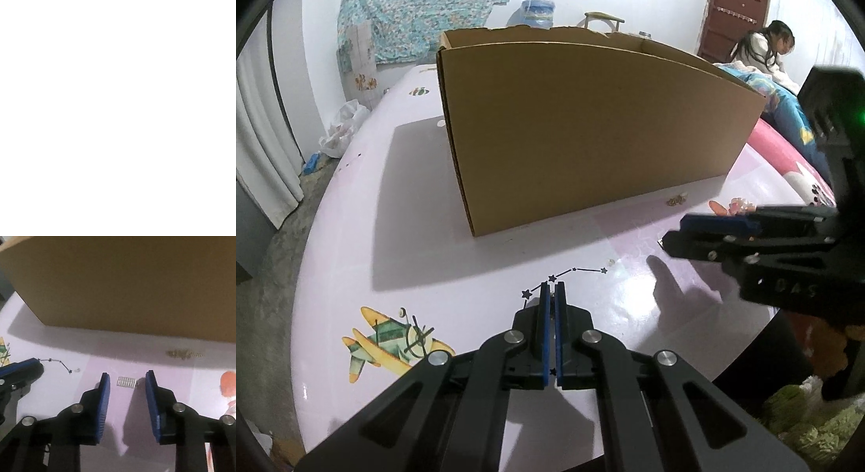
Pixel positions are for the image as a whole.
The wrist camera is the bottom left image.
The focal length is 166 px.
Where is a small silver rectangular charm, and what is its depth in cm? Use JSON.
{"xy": [127, 382], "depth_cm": 13.3}
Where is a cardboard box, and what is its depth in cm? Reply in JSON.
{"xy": [169, 267], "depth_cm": 8.2}
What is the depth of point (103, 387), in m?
0.10
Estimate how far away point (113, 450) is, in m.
0.10
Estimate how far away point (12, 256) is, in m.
0.10
